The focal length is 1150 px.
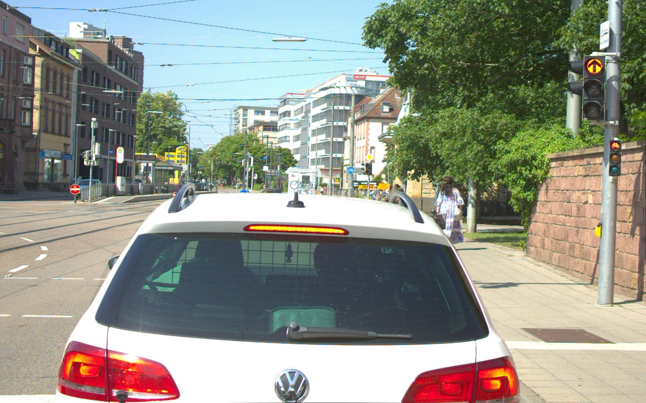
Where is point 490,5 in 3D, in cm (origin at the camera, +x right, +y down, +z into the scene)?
(382, -430, 2595)

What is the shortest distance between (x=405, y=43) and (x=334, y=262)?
80.1ft

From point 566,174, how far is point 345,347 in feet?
57.2

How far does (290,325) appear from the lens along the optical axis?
12.5ft

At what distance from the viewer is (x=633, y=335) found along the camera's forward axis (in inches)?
457

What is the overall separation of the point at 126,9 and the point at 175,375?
963 inches

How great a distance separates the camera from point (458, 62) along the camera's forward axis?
29260 mm

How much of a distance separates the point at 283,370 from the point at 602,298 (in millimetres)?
12803

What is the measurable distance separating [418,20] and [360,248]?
22677 millimetres

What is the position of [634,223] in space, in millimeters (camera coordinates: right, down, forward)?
(4395, 358, 16167)

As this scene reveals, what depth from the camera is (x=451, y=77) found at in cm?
2887

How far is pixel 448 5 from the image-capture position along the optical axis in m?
26.1

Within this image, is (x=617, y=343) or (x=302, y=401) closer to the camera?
(x=302, y=401)

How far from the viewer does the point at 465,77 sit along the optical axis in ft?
96.8

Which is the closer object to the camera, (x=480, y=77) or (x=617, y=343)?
(x=617, y=343)

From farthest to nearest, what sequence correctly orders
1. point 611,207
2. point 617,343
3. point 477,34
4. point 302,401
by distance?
point 477,34 → point 611,207 → point 617,343 → point 302,401

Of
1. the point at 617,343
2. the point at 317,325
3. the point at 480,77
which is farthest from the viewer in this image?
the point at 480,77

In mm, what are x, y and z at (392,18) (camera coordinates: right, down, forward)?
(1726, -4298, 27866)

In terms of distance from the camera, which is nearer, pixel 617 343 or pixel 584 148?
pixel 617 343

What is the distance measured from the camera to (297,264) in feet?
12.0

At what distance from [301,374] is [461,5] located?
21727 millimetres

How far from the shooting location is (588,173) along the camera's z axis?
19.0 m

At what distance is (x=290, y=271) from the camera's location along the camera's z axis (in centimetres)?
382
